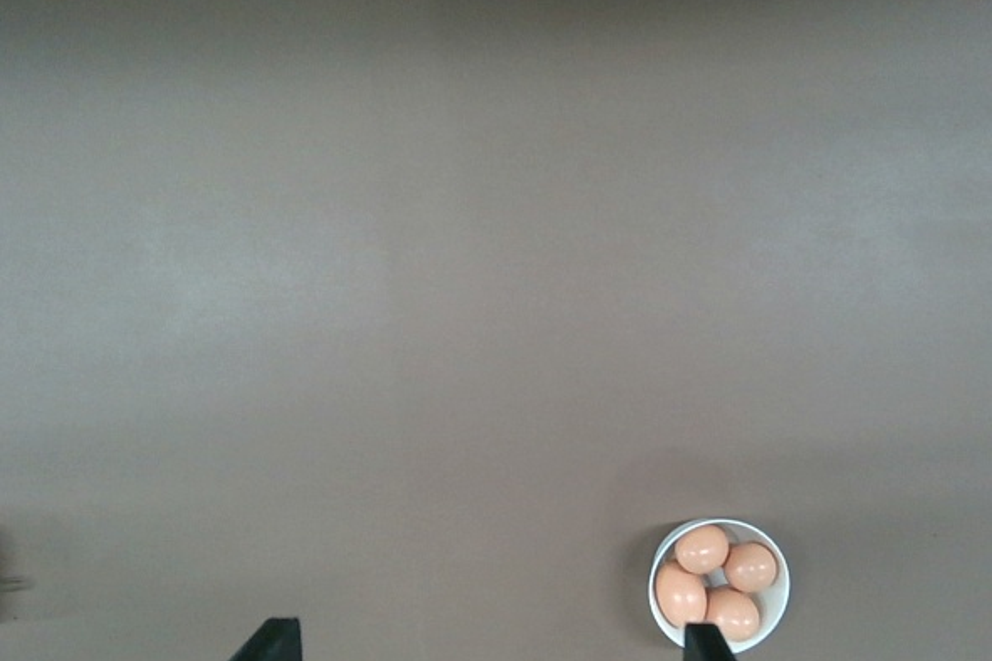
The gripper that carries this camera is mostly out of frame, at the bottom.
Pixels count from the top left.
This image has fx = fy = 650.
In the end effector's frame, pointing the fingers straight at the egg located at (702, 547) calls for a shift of 14.7 cm right and 10.4 cm down.
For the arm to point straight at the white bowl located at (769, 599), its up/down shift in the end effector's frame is 15.2 cm down.
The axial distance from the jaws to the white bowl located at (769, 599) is 36.5 cm.
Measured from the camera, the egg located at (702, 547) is 53.5 cm away.
